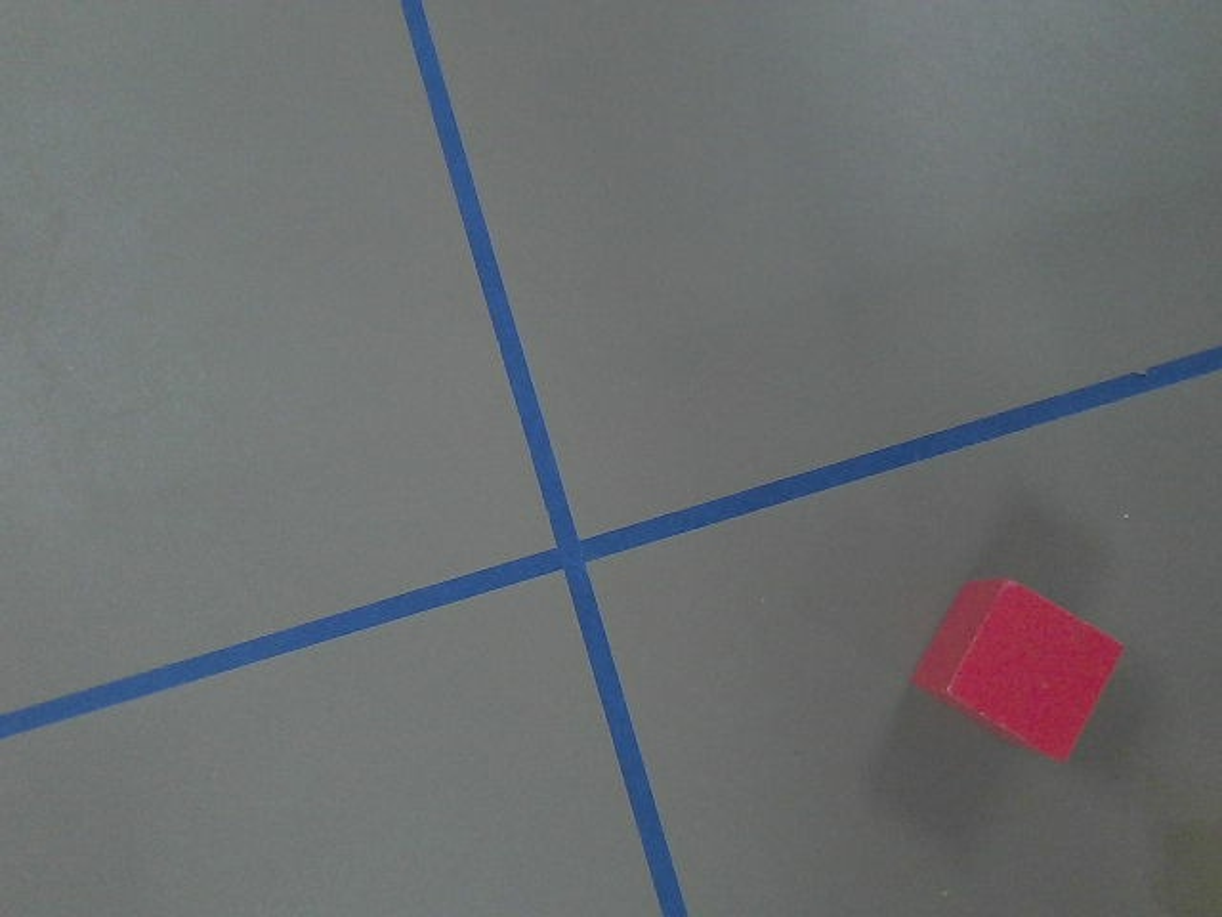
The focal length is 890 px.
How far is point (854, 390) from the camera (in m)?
0.401
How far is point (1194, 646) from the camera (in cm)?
38.1
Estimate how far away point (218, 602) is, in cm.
39.9
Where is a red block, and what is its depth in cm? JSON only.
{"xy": [1012, 660], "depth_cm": 33.7}
